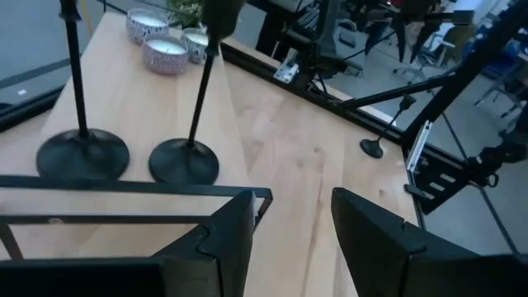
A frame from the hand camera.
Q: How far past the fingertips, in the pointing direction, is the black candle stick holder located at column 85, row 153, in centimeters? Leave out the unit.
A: 10.7
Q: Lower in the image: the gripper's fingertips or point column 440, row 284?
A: point column 440, row 284
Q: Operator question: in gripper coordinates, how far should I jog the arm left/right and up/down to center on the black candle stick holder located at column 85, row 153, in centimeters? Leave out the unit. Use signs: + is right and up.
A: (-15.9, -2.0)
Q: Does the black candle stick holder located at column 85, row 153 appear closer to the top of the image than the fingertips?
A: yes
